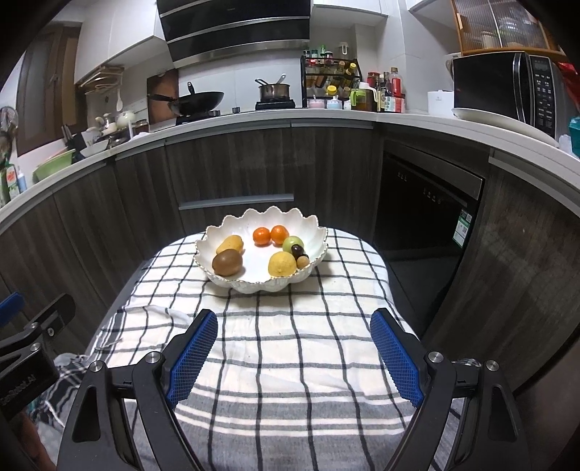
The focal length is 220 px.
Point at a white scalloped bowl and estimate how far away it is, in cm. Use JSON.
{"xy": [256, 275], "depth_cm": 45.8}
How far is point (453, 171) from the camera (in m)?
0.425
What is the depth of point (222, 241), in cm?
52.9
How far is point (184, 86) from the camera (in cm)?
111.1
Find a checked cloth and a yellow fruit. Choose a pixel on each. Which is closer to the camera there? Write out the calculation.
Checked cloth: pixel (294, 388), depth ≈ 25.9 cm
Yellow fruit: pixel (282, 263), depth ≈ 41.0 cm
Compare the depths: 25.9 < 41.0
Closer to the camera: checked cloth
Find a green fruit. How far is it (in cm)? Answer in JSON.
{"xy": [290, 241], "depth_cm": 48.5}
